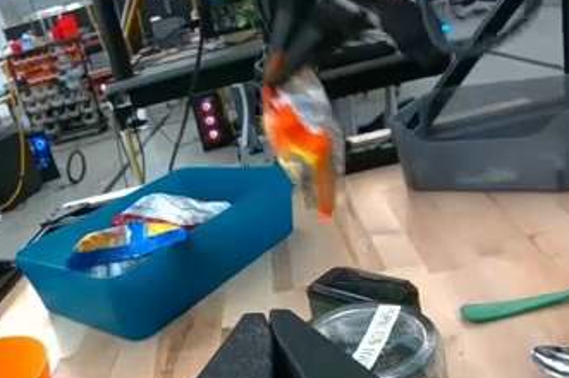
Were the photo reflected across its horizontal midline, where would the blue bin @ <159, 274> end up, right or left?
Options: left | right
left
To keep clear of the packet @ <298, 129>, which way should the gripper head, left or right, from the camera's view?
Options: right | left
left
